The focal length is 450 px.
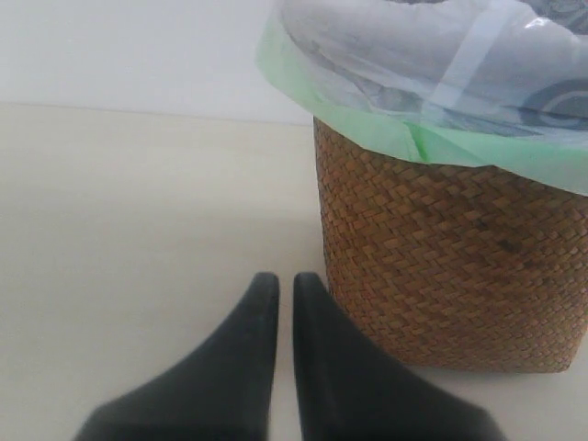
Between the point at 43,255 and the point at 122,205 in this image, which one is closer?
the point at 43,255

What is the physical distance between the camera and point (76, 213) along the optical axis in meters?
0.460

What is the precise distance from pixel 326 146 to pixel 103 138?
42.1cm

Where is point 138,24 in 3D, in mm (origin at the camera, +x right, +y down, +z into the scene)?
(-202, -230, 598)

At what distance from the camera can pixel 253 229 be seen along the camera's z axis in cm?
45.1

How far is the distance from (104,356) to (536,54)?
314mm

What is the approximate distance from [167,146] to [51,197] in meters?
0.157

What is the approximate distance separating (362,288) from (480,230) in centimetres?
9.6

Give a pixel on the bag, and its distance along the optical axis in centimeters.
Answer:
(368, 129), 20.8 centimeters

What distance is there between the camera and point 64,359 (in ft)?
1.034

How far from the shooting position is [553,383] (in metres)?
0.314

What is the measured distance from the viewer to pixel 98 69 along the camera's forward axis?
63.8cm

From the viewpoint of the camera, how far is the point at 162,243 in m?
0.426

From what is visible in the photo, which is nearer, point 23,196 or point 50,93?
point 23,196

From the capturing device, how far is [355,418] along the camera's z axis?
0.185ft

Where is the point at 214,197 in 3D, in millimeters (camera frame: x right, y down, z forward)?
(-86, -3, 497)

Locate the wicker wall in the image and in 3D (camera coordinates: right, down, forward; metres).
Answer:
[442,247], at (0.080, 0.025, 0.242)

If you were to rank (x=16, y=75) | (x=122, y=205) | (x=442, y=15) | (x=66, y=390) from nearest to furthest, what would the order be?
(x=442, y=15) → (x=66, y=390) → (x=122, y=205) → (x=16, y=75)

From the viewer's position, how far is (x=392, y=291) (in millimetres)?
280
